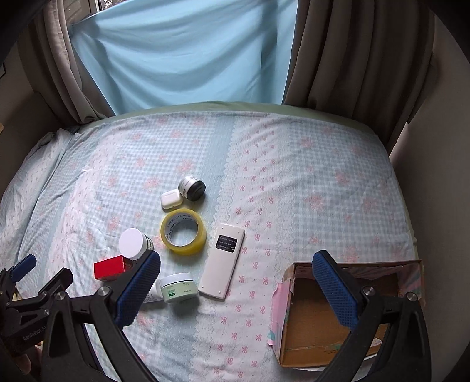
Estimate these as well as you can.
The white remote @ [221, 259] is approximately 5.8 centimetres in width.
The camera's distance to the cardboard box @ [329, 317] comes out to 27.4 centimetres.
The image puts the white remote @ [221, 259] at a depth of 34.8 centimetres.
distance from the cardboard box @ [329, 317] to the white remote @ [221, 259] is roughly 26.0 centimetres
